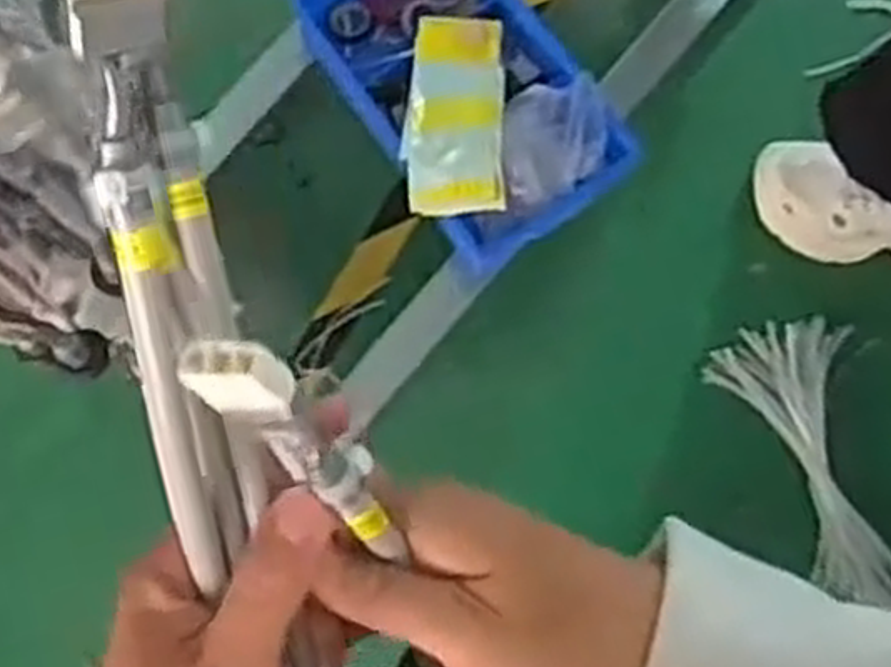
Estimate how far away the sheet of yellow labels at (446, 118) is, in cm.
131.0
